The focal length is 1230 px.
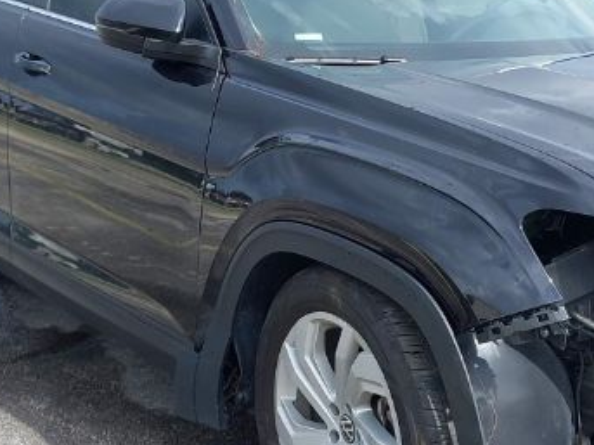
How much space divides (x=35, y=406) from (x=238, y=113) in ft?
5.68

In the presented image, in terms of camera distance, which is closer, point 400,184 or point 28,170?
point 400,184

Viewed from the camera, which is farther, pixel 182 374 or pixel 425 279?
pixel 182 374

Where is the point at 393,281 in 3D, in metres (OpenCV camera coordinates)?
(0.23, 0.14, 2.93)

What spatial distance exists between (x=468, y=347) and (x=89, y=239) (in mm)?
1723

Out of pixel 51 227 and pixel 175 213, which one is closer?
pixel 175 213

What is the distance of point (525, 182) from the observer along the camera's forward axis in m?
2.83

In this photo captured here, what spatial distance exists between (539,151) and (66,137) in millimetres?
1848

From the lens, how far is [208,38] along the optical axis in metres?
3.70

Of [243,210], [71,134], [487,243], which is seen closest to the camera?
[487,243]

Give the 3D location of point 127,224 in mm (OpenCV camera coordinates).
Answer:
(-541, 6, 3936)

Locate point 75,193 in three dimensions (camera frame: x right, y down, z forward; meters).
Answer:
(-0.75, -0.10, 4.17)

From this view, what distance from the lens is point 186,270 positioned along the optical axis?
3.69 meters

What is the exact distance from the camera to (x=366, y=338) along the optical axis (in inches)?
120

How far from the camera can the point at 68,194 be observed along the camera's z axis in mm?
4216

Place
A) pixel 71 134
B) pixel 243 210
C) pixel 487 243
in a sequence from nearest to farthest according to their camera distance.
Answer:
pixel 487 243 → pixel 243 210 → pixel 71 134

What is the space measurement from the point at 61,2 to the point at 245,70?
111 centimetres

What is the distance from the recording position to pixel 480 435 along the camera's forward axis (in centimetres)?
282

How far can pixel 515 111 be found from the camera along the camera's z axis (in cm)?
318

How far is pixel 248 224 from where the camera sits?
3.38m

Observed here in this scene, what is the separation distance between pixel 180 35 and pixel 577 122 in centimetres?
121

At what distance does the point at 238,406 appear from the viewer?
148 inches

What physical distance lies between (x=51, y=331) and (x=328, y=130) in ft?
8.59
